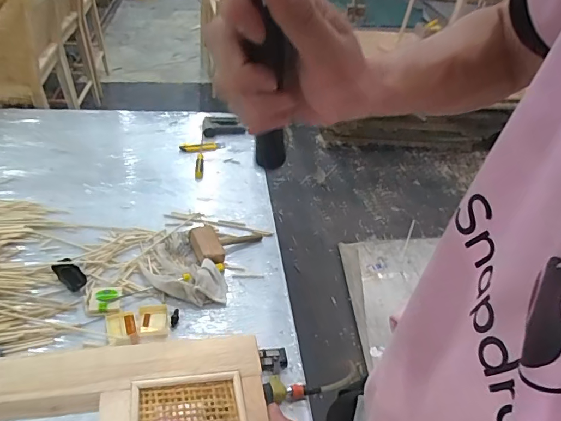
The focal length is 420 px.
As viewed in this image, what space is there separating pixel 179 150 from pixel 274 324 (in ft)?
2.794

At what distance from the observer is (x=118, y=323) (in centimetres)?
97.6

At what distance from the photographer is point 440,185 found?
259.7cm

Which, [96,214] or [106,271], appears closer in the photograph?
[106,271]

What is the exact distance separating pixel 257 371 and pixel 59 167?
136.7 centimetres

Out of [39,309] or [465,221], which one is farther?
[39,309]

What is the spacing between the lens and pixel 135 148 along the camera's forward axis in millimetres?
1575

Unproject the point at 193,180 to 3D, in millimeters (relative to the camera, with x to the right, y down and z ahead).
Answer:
(-307, -106, 1467)

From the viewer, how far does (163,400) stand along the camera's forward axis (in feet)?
1.105

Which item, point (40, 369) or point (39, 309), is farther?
point (39, 309)

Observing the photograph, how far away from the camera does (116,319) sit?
98.1 cm

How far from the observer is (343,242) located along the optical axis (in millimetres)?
2086

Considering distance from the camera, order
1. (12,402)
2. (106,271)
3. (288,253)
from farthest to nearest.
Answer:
1. (288,253)
2. (106,271)
3. (12,402)

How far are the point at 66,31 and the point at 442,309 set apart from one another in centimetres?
268.9

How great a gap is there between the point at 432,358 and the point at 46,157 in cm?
151.6

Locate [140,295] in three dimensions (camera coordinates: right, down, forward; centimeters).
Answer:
(-35.3, 21.5, 103.9)

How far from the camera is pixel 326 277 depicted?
1.870m

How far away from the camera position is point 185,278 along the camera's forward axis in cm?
109.0

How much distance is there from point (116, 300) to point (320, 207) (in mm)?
1458

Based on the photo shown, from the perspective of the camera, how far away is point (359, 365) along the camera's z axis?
4.943 feet

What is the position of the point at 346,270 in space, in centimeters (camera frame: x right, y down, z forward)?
(29.2, 26.8, 192.7)

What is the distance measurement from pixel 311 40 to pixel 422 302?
0.238 meters

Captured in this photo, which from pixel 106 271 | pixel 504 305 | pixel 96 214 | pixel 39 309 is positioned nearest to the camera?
pixel 504 305
